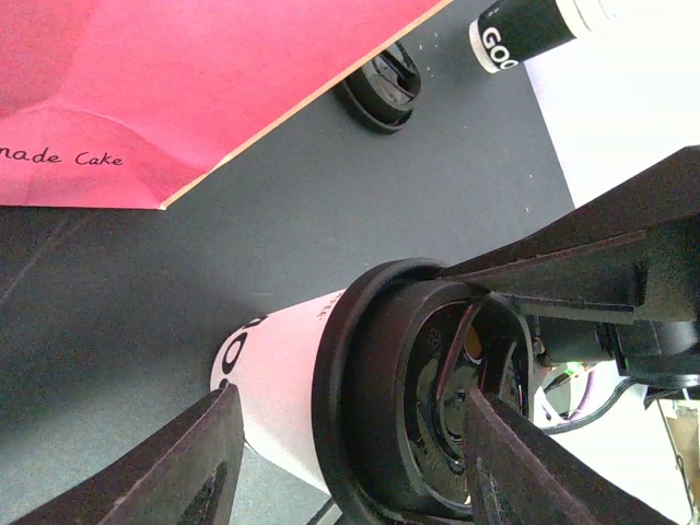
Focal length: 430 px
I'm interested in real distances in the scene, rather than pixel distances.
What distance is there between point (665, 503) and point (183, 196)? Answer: approximately 0.768 meters
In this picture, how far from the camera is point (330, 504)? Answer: approximately 0.228 meters
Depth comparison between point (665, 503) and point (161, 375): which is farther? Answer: point (665, 503)
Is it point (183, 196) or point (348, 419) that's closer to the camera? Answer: point (348, 419)
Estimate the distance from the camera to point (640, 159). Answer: approximately 0.580 meters
